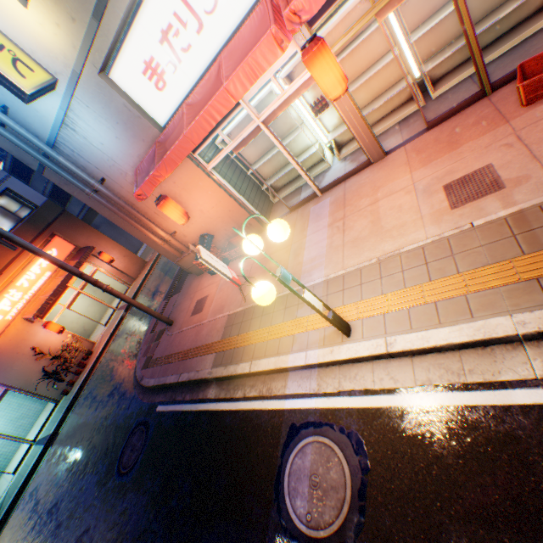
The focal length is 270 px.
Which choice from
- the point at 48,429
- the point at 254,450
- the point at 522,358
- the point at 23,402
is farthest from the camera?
the point at 23,402

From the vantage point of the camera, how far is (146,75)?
596 cm

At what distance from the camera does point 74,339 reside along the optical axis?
49.9ft

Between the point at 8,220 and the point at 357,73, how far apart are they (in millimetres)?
19146

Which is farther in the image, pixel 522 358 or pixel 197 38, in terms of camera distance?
pixel 197 38

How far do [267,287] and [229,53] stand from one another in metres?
4.62

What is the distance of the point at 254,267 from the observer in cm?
768

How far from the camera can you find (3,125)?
733 centimetres

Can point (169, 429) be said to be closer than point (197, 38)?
No

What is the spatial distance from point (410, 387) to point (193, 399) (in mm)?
5020

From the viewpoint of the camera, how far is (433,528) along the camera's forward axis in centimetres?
258

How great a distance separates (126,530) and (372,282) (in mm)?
6905

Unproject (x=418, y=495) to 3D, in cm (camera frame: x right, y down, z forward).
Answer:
(151, 230, 278)

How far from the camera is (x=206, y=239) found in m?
8.75

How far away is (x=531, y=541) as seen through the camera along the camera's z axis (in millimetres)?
2168

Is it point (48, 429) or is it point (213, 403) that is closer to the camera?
point (213, 403)

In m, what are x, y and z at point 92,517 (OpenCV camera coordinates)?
(-4.33, 5.96, 6.59)

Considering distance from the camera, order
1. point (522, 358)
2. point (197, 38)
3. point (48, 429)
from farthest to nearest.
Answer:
1. point (48, 429)
2. point (197, 38)
3. point (522, 358)

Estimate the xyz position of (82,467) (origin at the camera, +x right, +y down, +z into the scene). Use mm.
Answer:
(-5926, 6140, 8523)

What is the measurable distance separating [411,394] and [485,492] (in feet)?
3.35

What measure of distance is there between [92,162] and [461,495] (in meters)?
10.1

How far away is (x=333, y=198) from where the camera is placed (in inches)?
271

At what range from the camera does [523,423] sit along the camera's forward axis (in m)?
2.56
